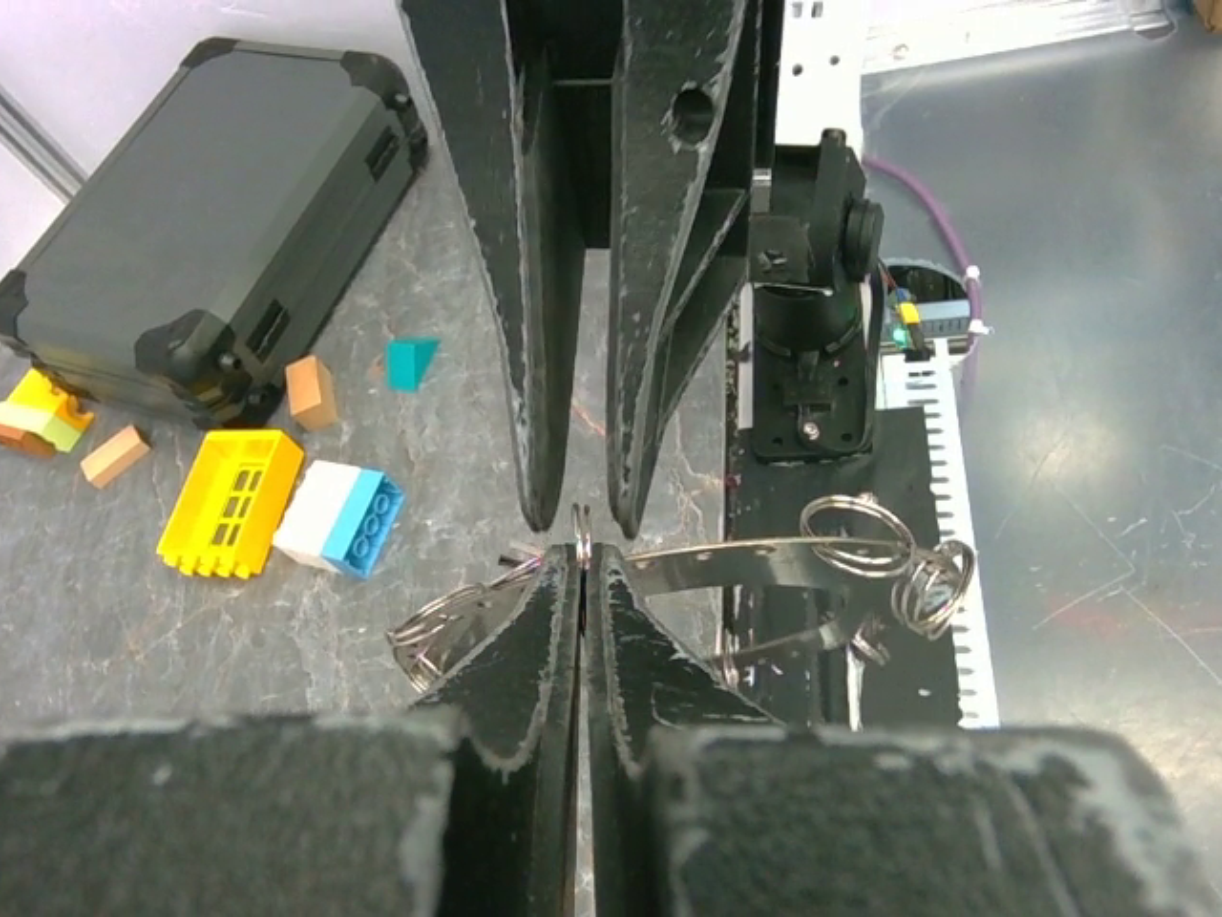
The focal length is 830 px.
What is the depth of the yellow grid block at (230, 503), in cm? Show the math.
Real span ≈ 10.6 cm
Endpoints: (203, 574), (259, 430)
Span in pixels = √((259 − 203)² + (574 − 430)²) = 155 px
Distance = focal length × real span / span in pixels = 830 × 10.6 / 155 = 56.8 cm
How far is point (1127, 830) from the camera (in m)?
0.03
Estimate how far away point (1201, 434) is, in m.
0.44
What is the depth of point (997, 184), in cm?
56.0
